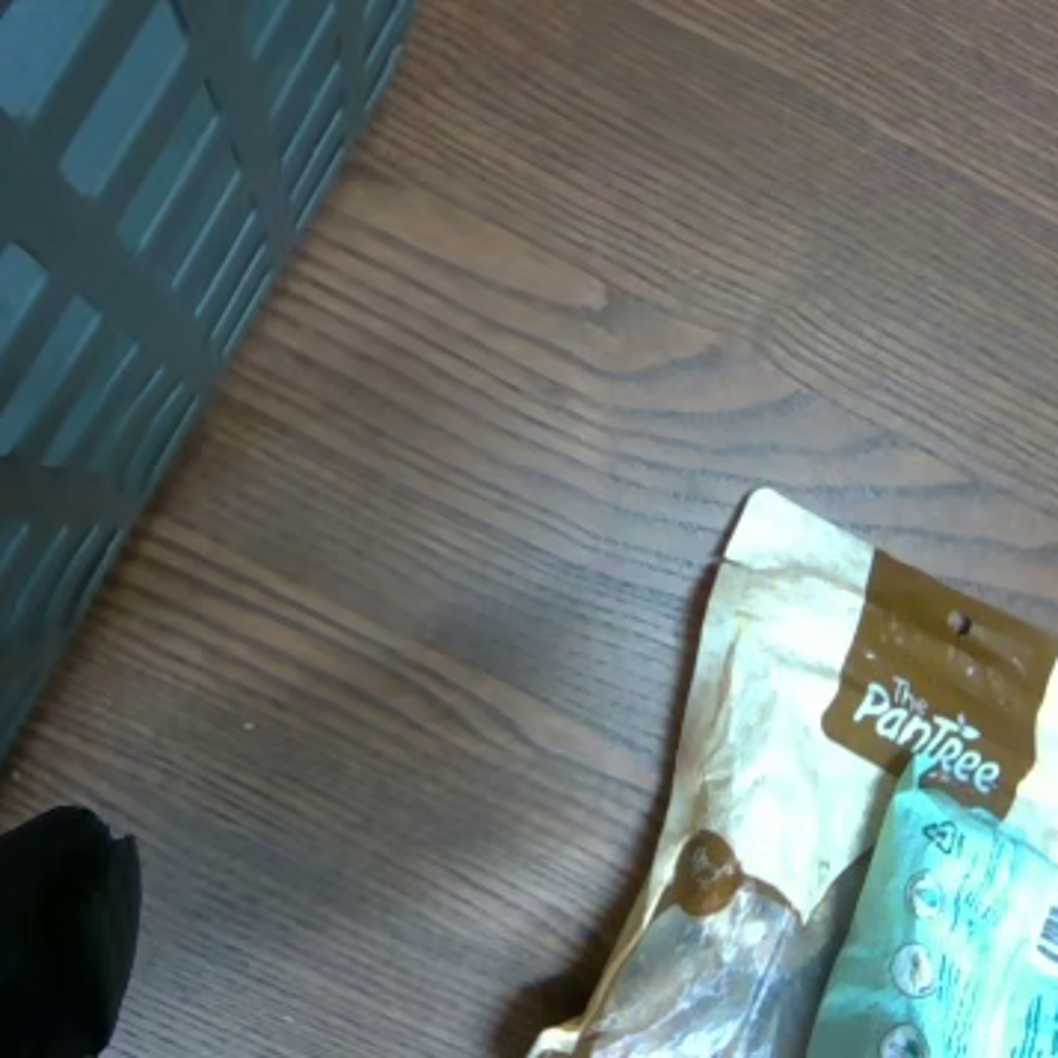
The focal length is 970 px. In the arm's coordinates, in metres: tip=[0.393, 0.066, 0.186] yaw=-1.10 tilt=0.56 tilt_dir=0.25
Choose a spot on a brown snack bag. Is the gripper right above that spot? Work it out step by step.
Brown snack bag: at (866, 671)
Where the gripper would land: (495, 697)
Offset right in the image ≈ 0.108 m
Offset up in the image ≈ 0.009 m
Image right, in the arm's axes = (cos(yaw), sin(yaw)) = (cos(-1.10), sin(-1.10)) = (0.454, -0.891)
Image up, in the arm's axes = (-sin(yaw), cos(yaw)) = (0.891, 0.454)
Move = offset right × image right + offset up × image up = 0.108 × (0.454, -0.891) + 0.009 × (0.891, 0.454) = (0.057, -0.092) m
Target = tip + move = (0.393, 0.066) + (0.057, -0.092) = (0.450, -0.026) m
Distance to move = √(0.057² + (-0.092)²) = 0.108 m
Lined up (within 0.02 m)? 0.108 ≥ 0.02, so no
